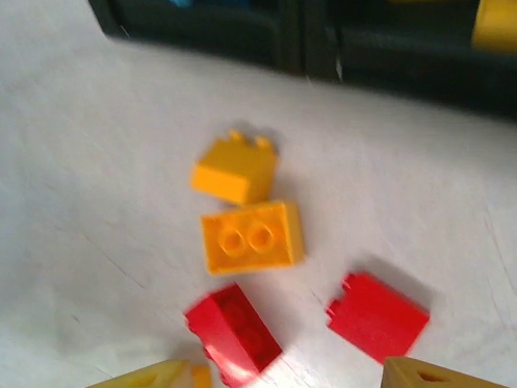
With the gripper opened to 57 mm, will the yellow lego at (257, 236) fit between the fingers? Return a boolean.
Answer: true
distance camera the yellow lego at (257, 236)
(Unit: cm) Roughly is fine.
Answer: 21 cm, roughly.
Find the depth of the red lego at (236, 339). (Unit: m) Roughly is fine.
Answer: Maybe 0.20 m.
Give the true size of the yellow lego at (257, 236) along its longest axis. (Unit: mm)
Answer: Probably 51 mm.
